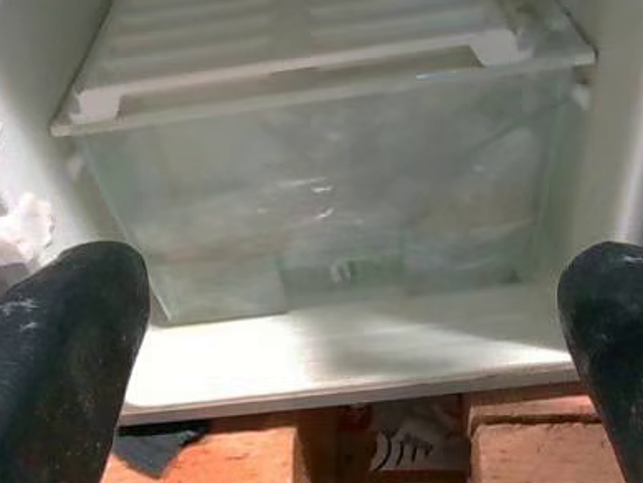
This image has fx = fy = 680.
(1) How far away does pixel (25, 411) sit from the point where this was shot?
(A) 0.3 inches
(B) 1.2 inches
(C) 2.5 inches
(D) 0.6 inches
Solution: (C)
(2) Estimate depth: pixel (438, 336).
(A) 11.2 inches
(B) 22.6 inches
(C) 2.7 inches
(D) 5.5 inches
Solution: (B)
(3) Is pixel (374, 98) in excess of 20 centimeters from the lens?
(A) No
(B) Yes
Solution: (B)
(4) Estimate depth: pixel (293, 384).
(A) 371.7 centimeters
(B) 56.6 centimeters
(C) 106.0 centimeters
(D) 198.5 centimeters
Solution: (B)
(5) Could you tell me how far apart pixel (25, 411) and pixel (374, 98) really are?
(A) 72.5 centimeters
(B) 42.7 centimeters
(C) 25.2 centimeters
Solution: (B)
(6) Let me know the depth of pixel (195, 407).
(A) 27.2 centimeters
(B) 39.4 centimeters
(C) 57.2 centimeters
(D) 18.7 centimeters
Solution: (C)
